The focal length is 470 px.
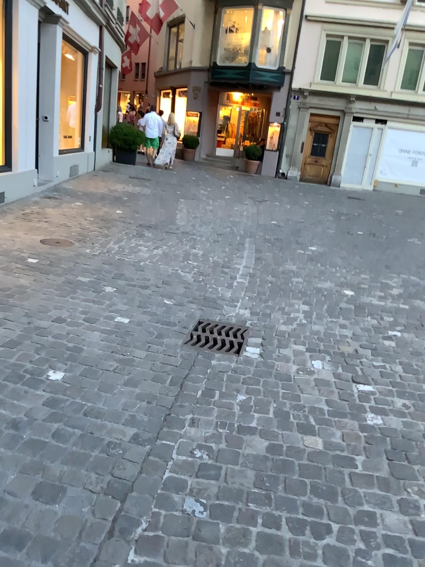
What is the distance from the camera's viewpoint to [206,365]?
8.95 feet

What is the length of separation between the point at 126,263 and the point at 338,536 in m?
3.23

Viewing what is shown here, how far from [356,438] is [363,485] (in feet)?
1.04

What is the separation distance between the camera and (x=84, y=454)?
6.10 ft

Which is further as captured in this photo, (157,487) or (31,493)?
(157,487)

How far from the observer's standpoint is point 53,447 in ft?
6.12

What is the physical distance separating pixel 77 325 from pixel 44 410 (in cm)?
93

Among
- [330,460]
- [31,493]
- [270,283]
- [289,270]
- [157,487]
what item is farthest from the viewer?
[289,270]

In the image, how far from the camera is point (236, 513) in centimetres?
166

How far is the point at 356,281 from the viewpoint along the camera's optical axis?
466cm

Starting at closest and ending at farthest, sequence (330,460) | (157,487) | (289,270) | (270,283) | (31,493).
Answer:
(31,493) → (157,487) → (330,460) → (270,283) → (289,270)

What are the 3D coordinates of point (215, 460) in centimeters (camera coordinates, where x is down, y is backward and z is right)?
(75, -193, 1)

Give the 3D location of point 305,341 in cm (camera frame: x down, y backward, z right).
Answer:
(43, -320, 64)

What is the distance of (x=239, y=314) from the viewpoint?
3.58 metres

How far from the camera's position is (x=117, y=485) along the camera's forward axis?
5.69 feet

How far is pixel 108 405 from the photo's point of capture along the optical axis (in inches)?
86.7

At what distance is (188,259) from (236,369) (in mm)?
2246

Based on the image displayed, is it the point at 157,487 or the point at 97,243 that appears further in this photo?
the point at 97,243

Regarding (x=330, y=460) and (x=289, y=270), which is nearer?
(x=330, y=460)

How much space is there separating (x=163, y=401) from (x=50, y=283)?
1735 millimetres

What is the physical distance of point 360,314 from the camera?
378 centimetres

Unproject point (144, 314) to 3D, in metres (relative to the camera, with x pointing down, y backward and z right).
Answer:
(0.26, -3.33, -0.48)

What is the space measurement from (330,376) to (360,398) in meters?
0.26
